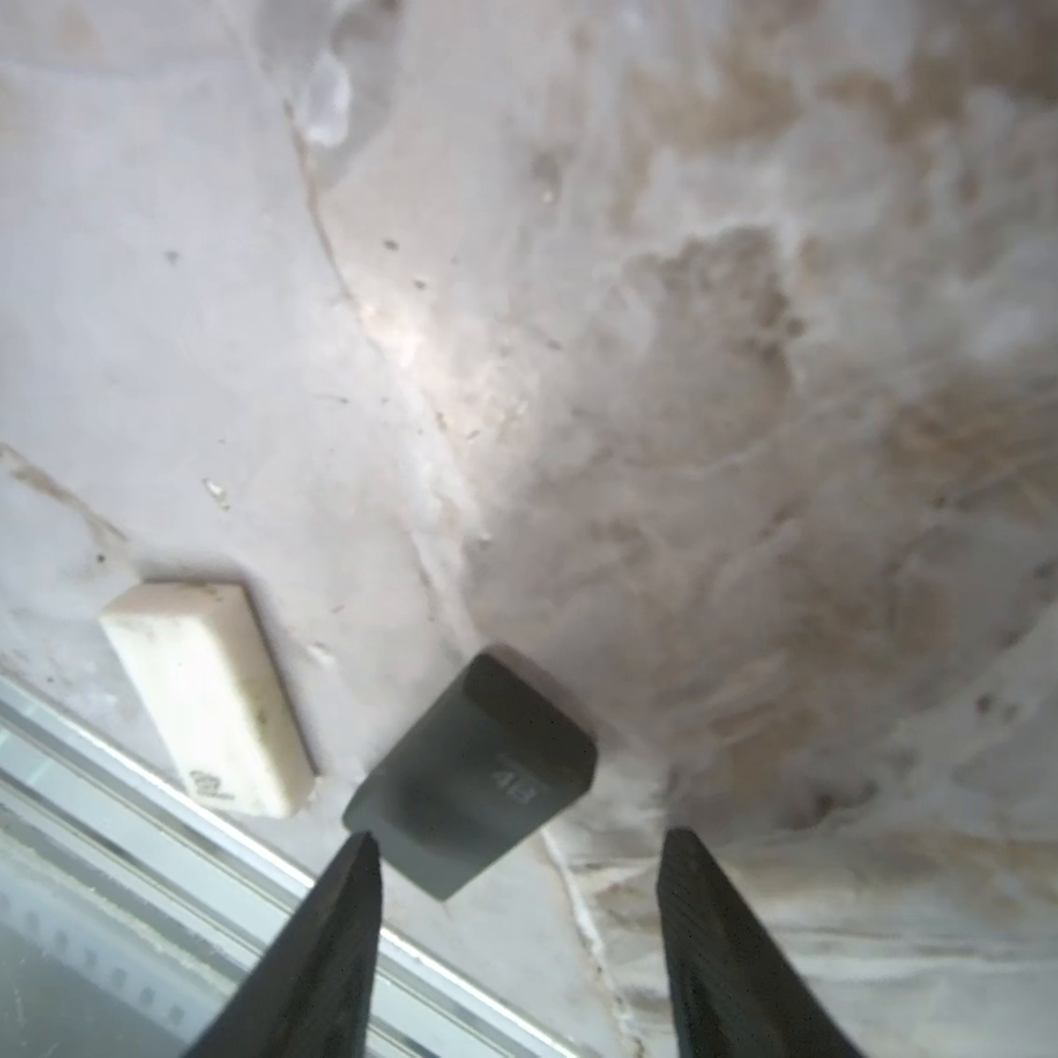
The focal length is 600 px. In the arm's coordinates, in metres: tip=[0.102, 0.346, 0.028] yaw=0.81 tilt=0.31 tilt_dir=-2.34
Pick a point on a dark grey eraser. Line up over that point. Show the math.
Dark grey eraser: at (473, 779)
Where the gripper would land: (533, 843)
Error right in the image ~ -0.010 m
Error up in the image ~ 0.012 m
Image right, in the arm's axes = (cos(yaw), sin(yaw)) = (cos(0.81), sin(0.81)) = (0.689, 0.724)
Image up, in the arm's axes = (-sin(yaw), cos(yaw)) = (-0.724, 0.689)
Move = error right * image right + error up * image up = -0.010 * (0.689, 0.724) + 0.012 * (-0.724, 0.689) = (-0.016, 0.001) m
Target = tip + move = (0.102, 0.346) + (-0.016, 0.001) = (0.086, 0.347) m
Length of the move = sqrt((-0.016)**2 + 0.001**2) = 0.016 m
Lined up before moving (within 0.02 m)? 0.016 < 0.02, so yes
